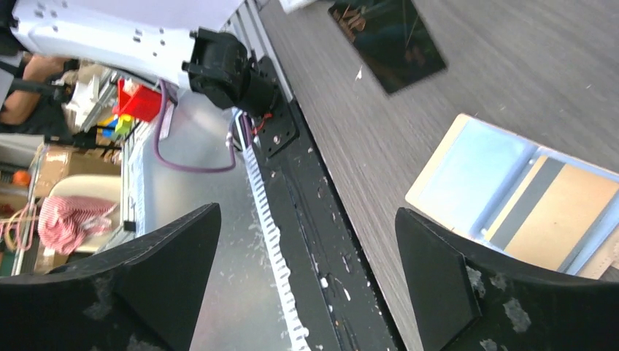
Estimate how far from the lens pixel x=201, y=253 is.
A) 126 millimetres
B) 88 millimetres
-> A)
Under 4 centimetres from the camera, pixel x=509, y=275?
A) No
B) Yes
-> A)
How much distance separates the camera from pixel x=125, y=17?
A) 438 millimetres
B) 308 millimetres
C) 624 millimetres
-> C)
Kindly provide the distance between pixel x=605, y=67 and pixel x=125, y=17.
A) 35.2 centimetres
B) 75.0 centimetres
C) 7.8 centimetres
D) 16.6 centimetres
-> B)
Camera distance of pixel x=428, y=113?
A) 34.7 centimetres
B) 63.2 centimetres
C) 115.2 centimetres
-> A)
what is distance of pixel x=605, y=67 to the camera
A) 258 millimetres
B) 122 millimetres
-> A)
